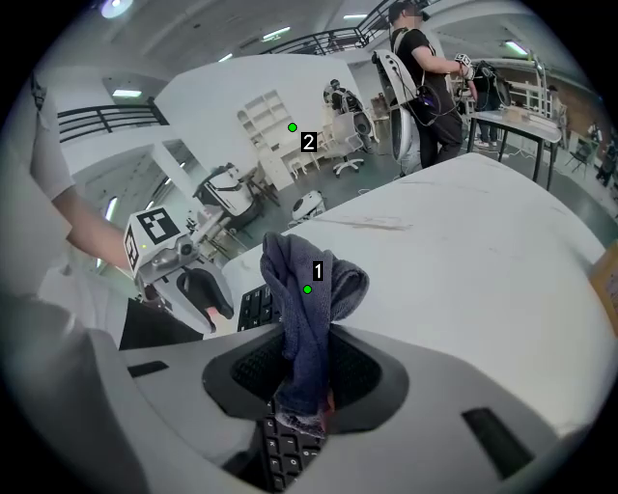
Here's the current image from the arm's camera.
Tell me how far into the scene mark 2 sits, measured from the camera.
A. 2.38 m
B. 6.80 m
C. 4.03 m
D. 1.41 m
A.
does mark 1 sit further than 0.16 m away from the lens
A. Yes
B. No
B.
